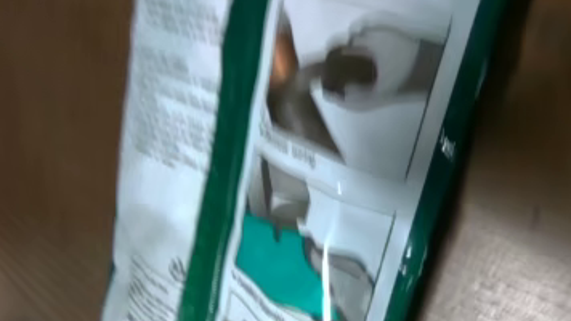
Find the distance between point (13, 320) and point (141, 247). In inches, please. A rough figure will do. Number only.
6
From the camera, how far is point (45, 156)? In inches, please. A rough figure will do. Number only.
11
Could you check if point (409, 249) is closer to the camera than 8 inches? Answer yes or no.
Yes
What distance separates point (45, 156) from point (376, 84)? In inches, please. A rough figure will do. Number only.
8
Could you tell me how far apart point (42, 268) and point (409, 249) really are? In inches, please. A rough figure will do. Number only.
9
